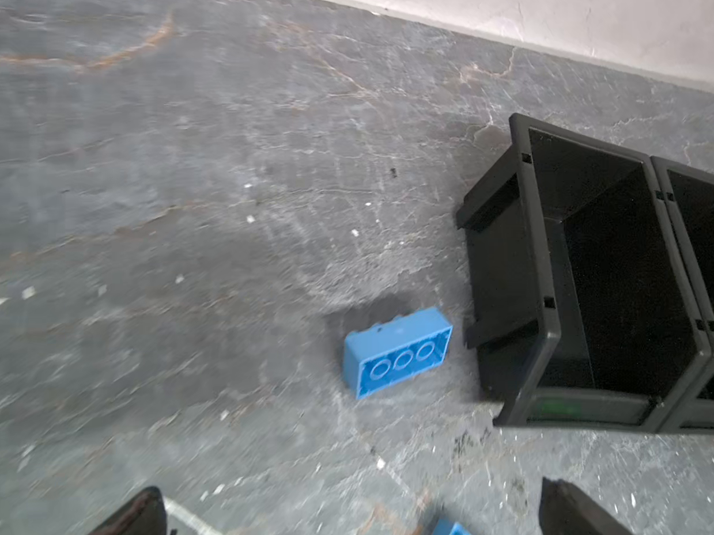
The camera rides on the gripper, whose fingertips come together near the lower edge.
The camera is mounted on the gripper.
Right now, the black bin at (588,338) is 27.7 cm from the gripper tips.
